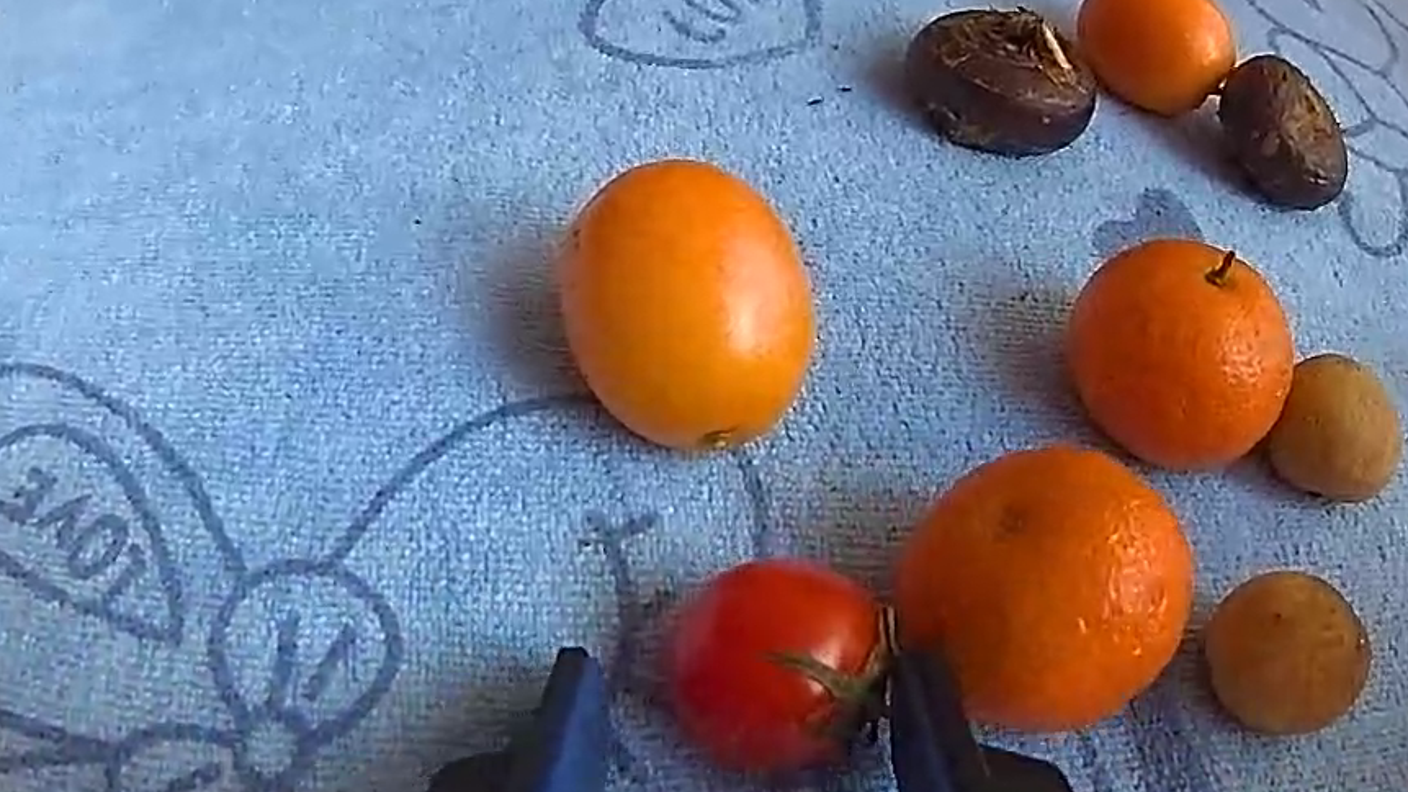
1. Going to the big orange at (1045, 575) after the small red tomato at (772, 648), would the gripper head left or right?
Right
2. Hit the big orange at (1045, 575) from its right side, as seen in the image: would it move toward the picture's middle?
Yes
